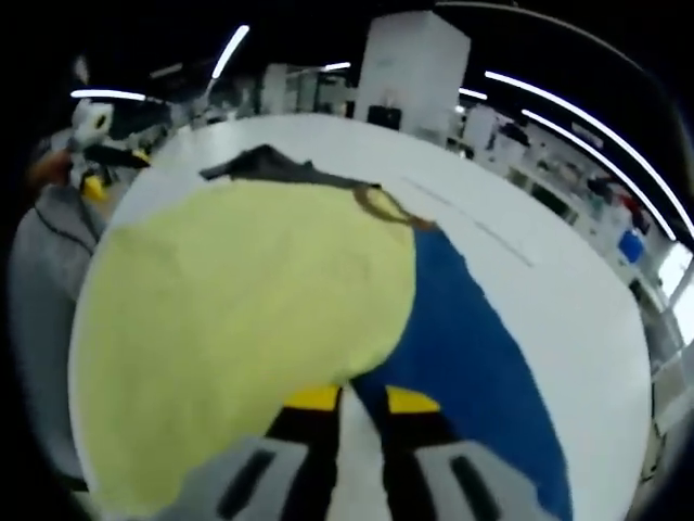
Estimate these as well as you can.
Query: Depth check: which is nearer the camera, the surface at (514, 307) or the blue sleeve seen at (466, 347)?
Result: the blue sleeve seen at (466, 347)
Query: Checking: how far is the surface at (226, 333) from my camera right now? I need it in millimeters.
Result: approximately 138mm
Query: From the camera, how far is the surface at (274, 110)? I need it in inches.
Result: approximately 165.6in
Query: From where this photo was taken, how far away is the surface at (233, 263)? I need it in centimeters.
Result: approximately 18.4cm
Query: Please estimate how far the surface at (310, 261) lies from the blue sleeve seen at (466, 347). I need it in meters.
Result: approximately 0.147m
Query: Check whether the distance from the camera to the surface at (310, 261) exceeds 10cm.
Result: yes
